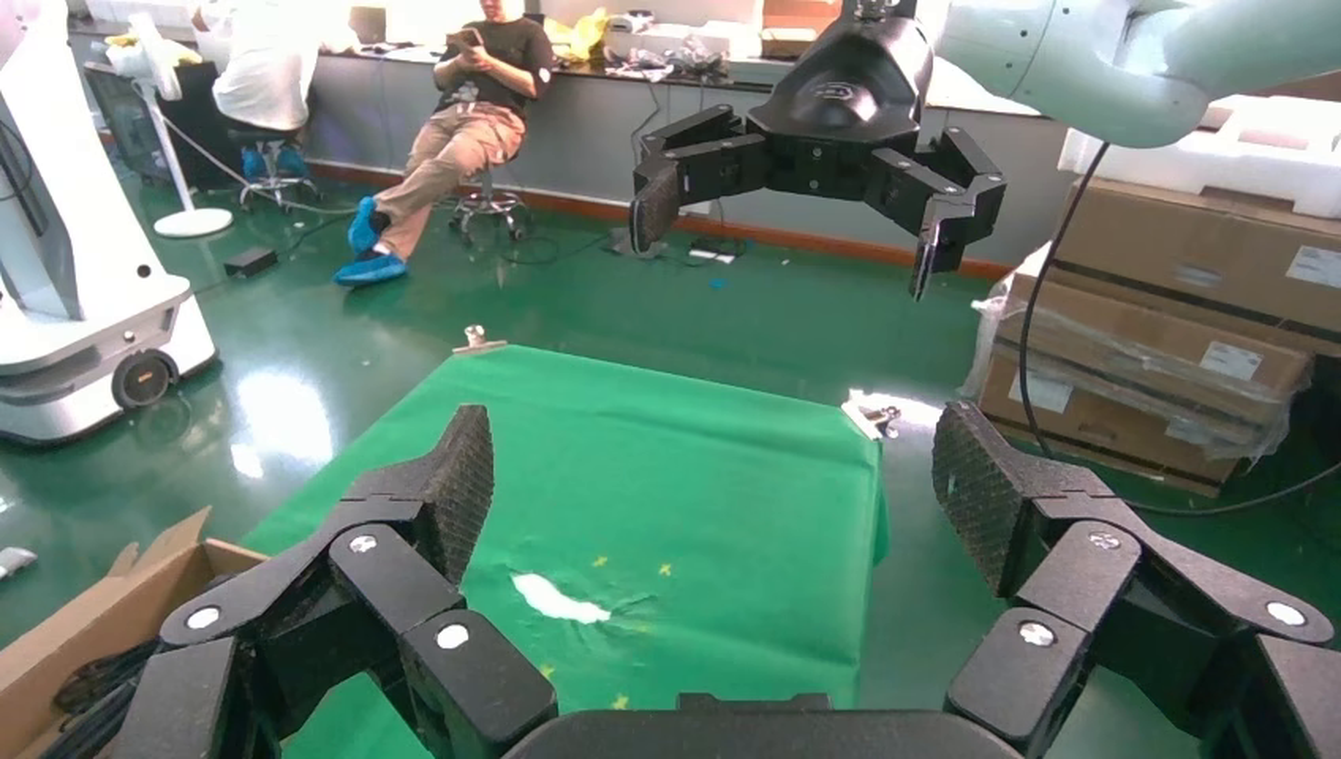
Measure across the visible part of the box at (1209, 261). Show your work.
Real span ~ 27.3 cm
Opposite edges: (1194, 320), (1227, 198)
Apparent span = sqrt((1227 - 1194)**2 + (320 - 198)**2) = 126 px
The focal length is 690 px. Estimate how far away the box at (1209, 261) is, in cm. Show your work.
Distance = focal length * real span / apparent span = 690 * 27.3 / 126 = 149.5 cm
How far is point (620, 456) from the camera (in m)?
0.81
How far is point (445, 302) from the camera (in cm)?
263.0
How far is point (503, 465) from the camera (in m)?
0.79
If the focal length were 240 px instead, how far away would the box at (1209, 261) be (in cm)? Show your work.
Distance = focal length * real span / apparent span = 240 * 27.3 / 126 = 52.0 cm
